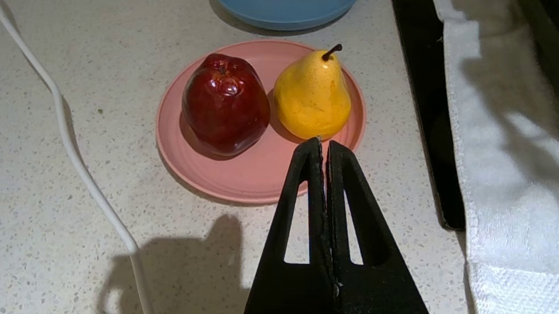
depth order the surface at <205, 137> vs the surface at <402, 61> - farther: the surface at <402, 61>
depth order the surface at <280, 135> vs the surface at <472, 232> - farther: the surface at <280, 135>
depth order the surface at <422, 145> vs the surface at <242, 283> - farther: the surface at <422, 145>
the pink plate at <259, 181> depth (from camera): 0.345 m
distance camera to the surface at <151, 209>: 0.336 m
